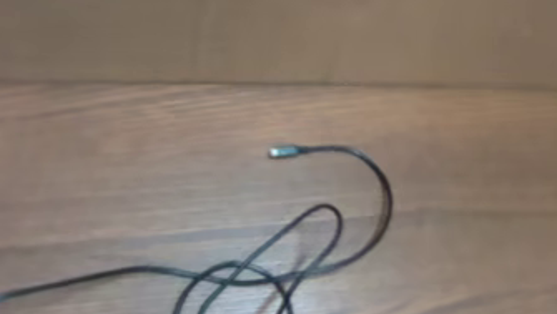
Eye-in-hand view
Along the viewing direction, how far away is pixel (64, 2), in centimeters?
around 47.4 cm
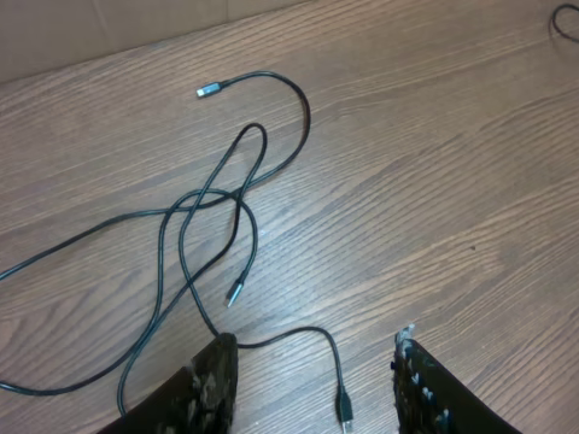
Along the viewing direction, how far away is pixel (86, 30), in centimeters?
around 44.5 cm
